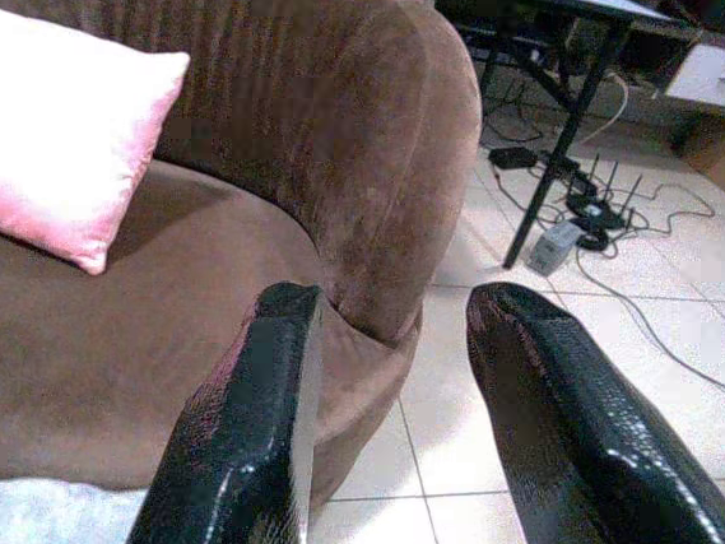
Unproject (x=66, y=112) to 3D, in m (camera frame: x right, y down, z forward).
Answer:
(-0.330, -0.178, 0.562)

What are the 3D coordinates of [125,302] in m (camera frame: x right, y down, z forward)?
(-0.264, 0.034, 0.569)

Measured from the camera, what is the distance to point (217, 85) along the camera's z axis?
2.555ft

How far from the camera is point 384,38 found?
672 mm

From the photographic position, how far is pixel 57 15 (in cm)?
72.6

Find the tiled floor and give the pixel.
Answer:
(464, 395)

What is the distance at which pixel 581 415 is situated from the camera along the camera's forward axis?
0.203 feet

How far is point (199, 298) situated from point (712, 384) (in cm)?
127.7

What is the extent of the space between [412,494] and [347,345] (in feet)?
1.34

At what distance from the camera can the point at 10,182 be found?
55.0 cm

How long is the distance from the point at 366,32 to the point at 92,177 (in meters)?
0.40

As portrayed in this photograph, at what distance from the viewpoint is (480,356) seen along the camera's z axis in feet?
0.33

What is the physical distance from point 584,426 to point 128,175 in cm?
62.0

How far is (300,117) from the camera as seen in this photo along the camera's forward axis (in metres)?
0.75

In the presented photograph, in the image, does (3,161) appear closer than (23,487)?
No

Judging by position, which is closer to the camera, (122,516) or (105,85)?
(122,516)

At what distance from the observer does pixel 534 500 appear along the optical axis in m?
0.08

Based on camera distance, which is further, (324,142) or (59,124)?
(324,142)
